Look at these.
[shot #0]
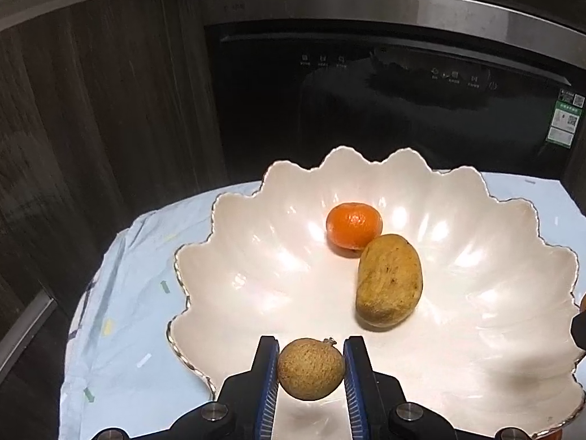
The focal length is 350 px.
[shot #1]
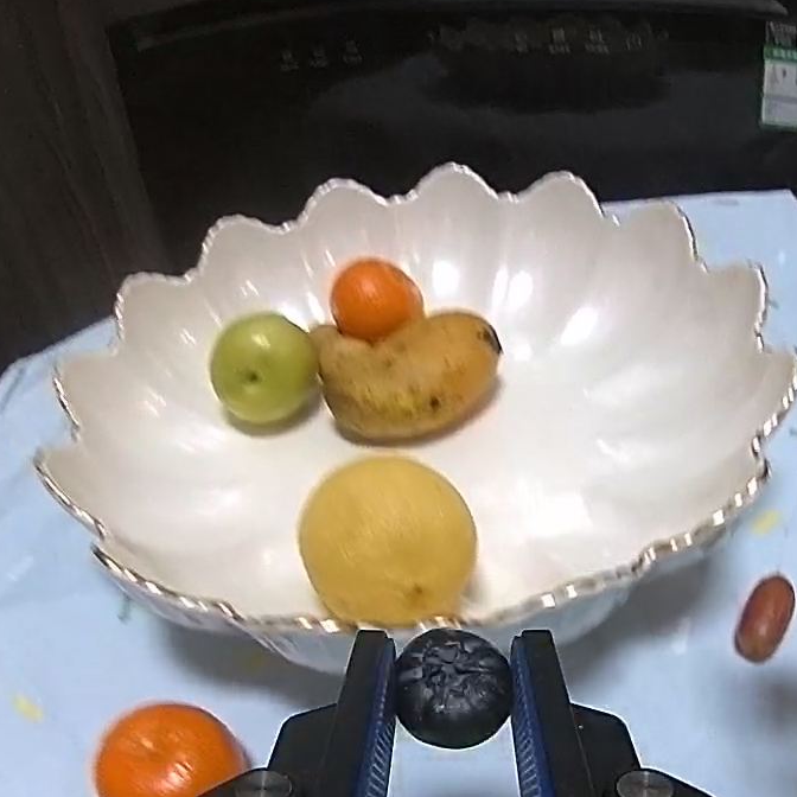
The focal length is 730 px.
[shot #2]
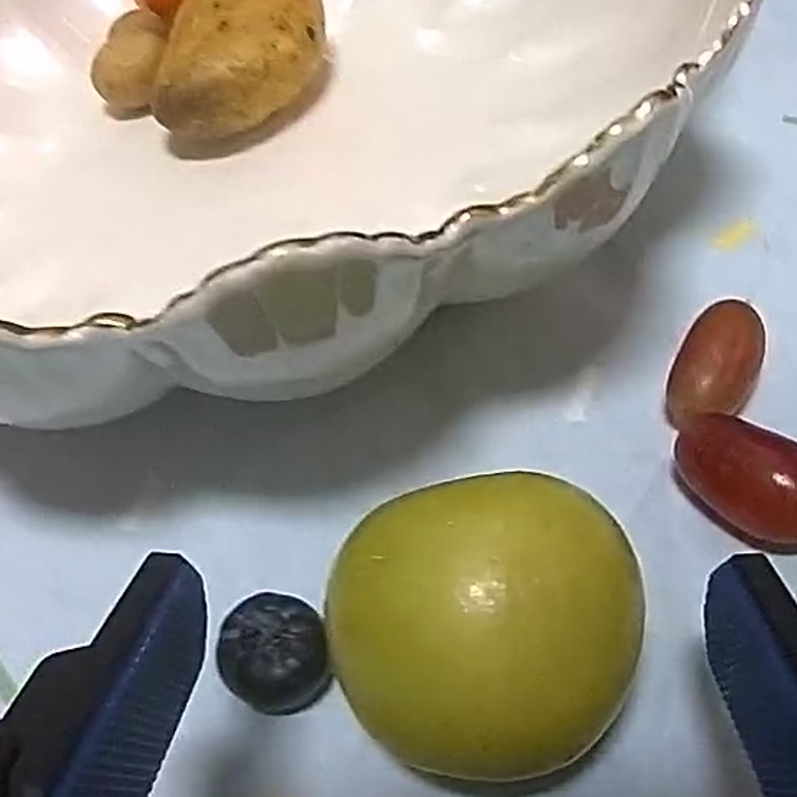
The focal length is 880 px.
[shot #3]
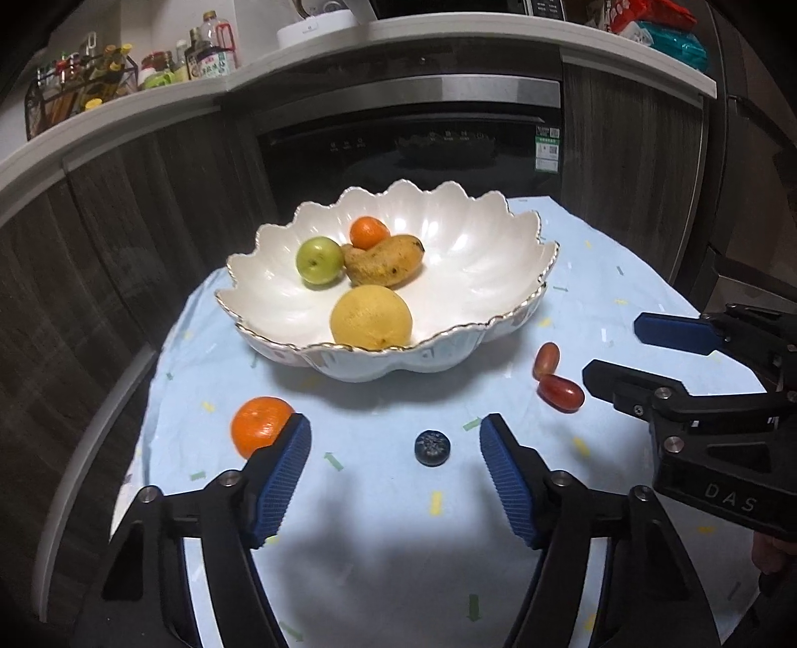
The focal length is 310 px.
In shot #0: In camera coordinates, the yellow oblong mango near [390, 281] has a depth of 23.7 cm.
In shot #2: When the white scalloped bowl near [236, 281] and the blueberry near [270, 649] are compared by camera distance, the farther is the blueberry.
